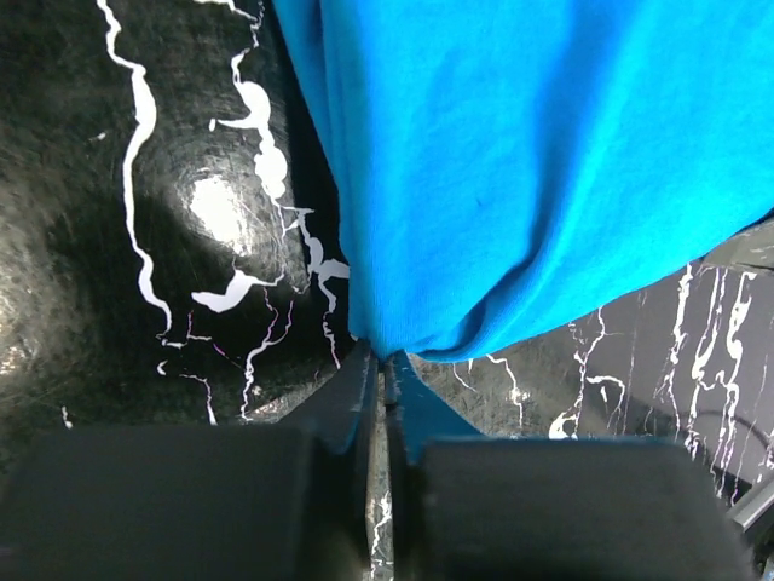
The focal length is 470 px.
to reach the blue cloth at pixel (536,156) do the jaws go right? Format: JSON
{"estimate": true}

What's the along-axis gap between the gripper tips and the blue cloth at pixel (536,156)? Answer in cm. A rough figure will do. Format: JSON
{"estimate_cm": 5}

